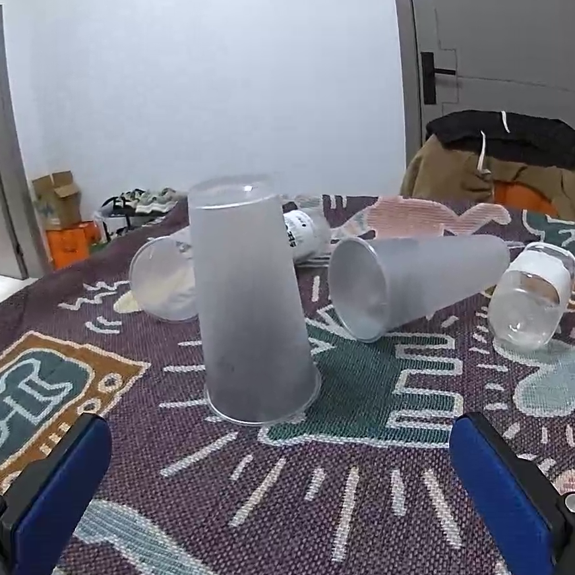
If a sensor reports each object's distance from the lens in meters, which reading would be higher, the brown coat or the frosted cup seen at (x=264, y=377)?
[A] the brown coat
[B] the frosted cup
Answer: [A] the brown coat
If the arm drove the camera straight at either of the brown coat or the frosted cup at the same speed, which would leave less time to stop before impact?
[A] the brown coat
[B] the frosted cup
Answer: [B] the frosted cup
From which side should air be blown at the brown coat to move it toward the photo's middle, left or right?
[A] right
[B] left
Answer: [A] right
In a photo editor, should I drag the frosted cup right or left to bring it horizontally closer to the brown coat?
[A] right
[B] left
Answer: [A] right
